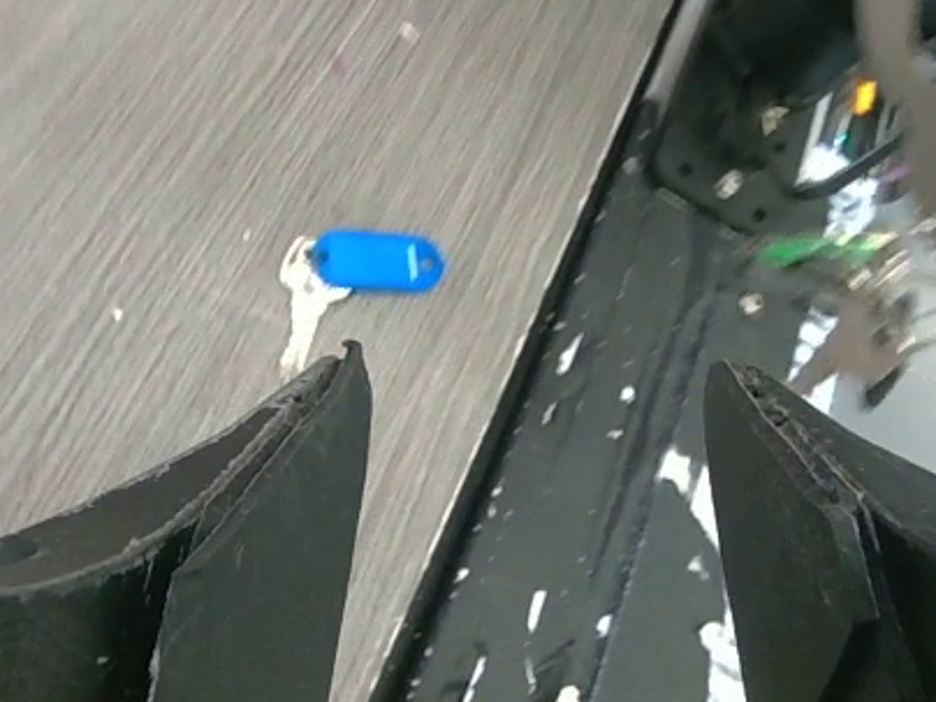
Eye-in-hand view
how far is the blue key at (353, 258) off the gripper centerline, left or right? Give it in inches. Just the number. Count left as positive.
2.8
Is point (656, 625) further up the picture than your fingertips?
no
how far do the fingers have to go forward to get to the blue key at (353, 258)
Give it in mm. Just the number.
130
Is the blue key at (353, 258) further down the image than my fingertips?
no
